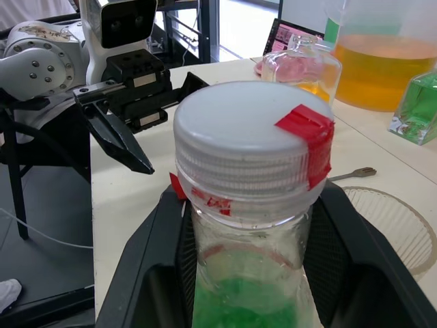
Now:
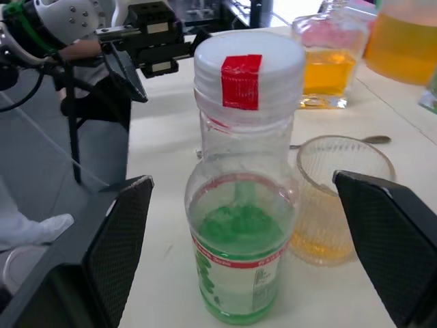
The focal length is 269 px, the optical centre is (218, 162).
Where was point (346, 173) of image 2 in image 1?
on the gripper
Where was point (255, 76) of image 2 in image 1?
moved
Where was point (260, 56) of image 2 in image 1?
moved
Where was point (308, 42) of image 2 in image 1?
[283, 78]
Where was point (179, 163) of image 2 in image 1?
hidden
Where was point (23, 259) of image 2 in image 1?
out of view
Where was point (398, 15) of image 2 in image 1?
[355, 48]
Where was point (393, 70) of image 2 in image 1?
[358, 99]
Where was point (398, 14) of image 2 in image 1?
[355, 47]
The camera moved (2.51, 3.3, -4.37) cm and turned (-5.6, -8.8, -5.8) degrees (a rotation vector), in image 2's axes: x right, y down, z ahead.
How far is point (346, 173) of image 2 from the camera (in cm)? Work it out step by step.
Same point in image 1: it moves with the camera, so can't triangulate
Estimated depth: about 9.8 cm
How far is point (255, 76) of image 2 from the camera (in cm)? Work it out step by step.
Same point in image 1: it moved, so can't triangulate
Estimated depth: about 7.6 cm
